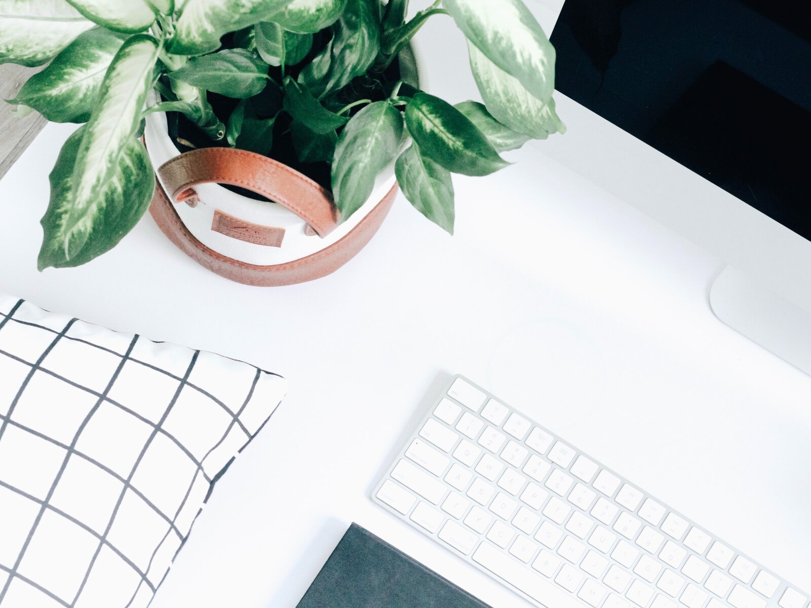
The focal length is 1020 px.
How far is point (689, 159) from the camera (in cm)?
74.6
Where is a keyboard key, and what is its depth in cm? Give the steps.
Pixel: (418, 482)
Endpoints: (395, 466), (442, 496)
Span in the image = sqrt((442 - 395)^2 + (496 - 466)^2) = 56 px
Real span ≈ 4.5 cm
Distance from the camera = focal length * real span / span in the image = 1020 * 4.5 / 56 = 82.0 cm
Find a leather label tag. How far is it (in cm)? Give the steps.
Pixel: (247, 230)
Endpoints: (212, 221), (282, 240)
Span in the image = sqrt((282 - 212)^2 + (240 - 221)^2) = 73 px
Real span ≈ 5.0 cm
Distance from the camera = focal length * real span / span in the image = 1020 * 5.0 / 73 = 69.9 cm
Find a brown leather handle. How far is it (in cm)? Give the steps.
Pixel: (251, 180)
Endpoints: (167, 160), (334, 204)
Span in the image = sqrt((334 - 167)^2 + (204 - 160)^2) = 173 px
Real span ≈ 10.6 cm
Distance from the camera = focal length * real span / span in the image = 1020 * 10.6 / 173 = 62.5 cm
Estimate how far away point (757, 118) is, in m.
0.70
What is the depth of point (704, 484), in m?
0.87
